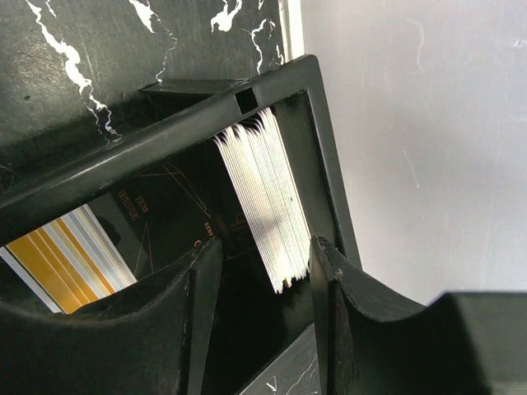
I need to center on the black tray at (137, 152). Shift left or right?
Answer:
Left
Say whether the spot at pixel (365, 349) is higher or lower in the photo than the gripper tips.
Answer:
Lower
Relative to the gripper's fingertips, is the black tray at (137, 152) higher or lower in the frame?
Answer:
Higher
